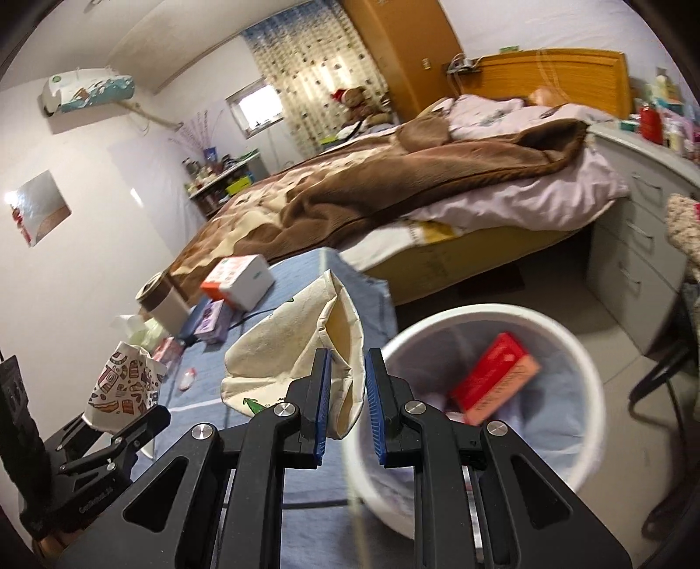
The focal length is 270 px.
> Tell which is farther away: point [355, 124] or point [121, 309].
point [355, 124]
> point [432, 145] further than 17 inches from cam
Write 1 for yes and 0 for no.
1
> Tell me the distance from the camera to point [178, 173]. [inches] Leave out the unit.
80.6
> I'd like the distance from the camera to the white waste bin @ [568, 350]. [inches] Leave out the unit.
7.1
> Tell me if the crumpled cream paper cup @ [297, 350] is farther away than point [290, 114]. Write 1 for yes and 0 for no.
0
> Estimate the camera's range to the red box @ [494, 381]. [inches] Leave out the unit.
9.8
